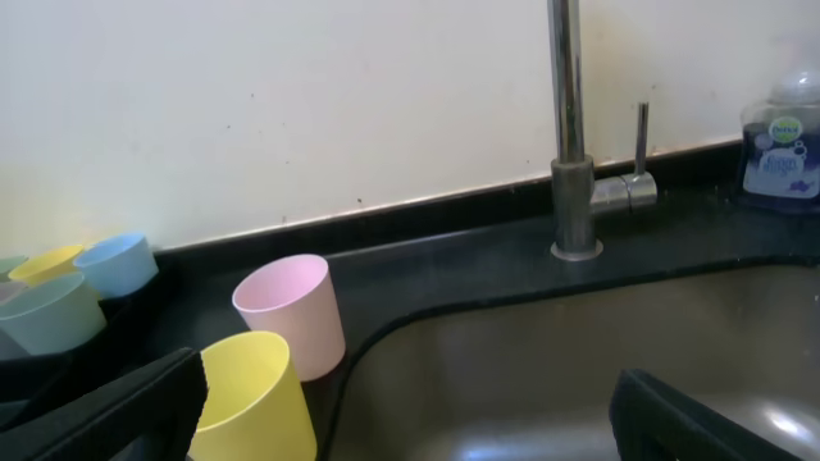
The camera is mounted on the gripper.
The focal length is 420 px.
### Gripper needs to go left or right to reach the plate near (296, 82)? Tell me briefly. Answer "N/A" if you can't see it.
N/A

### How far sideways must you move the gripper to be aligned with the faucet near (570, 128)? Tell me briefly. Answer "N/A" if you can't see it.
Something like 132mm to the right.

